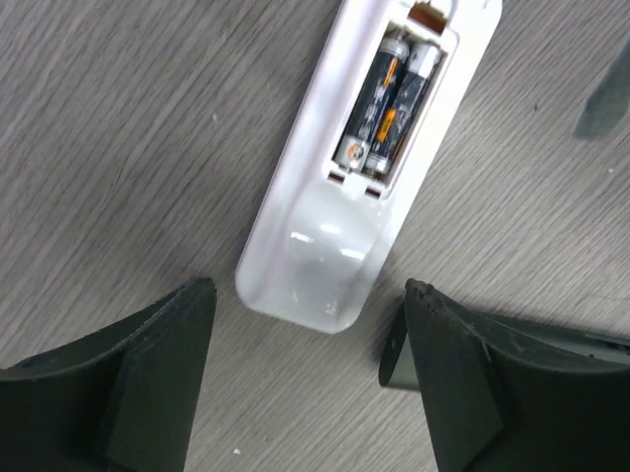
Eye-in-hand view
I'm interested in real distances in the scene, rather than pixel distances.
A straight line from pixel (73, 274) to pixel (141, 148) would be 0.054 meters long.
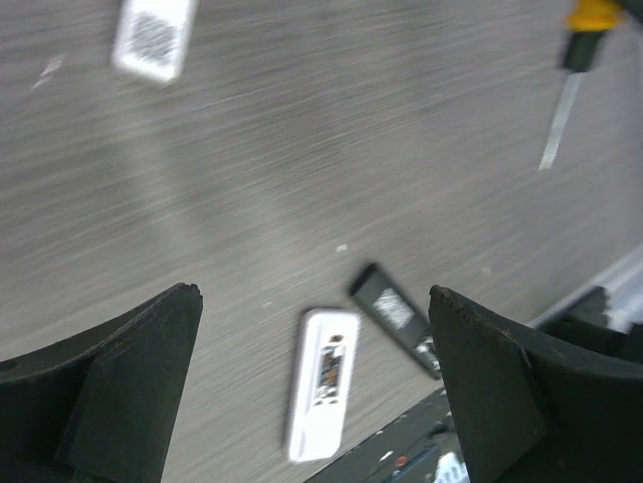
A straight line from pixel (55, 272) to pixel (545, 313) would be 0.512 meters long.
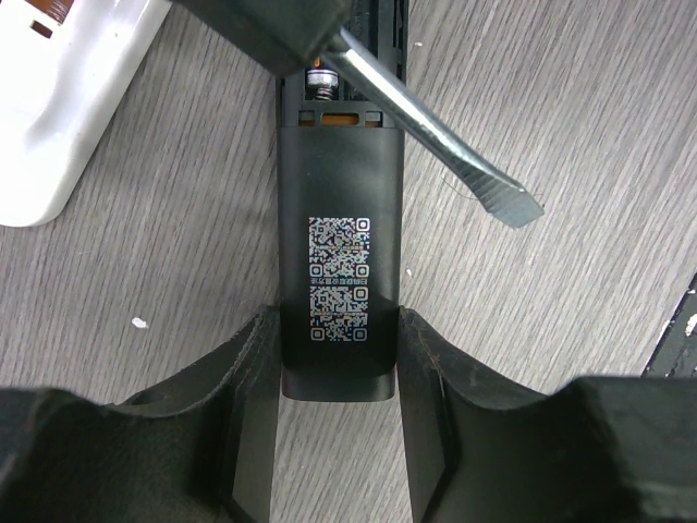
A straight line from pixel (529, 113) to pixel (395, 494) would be 0.153 meters long.
